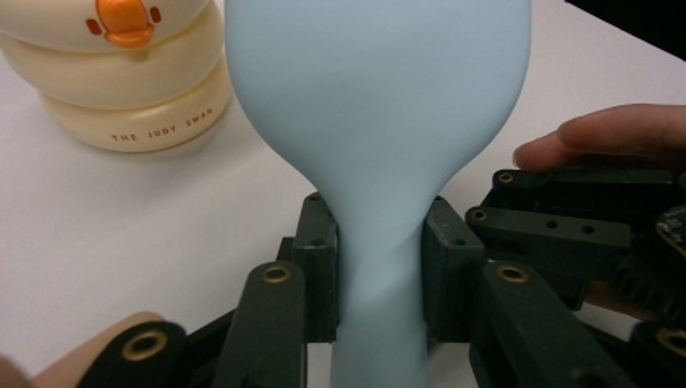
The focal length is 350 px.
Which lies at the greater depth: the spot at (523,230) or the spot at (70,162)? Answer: the spot at (70,162)
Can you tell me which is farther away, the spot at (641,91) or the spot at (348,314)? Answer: the spot at (641,91)
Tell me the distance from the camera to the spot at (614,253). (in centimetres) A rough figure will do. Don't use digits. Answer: eleven centimetres
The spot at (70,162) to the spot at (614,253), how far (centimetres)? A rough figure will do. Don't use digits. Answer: twenty-six centimetres
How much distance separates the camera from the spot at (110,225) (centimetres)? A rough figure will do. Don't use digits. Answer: eighteen centimetres
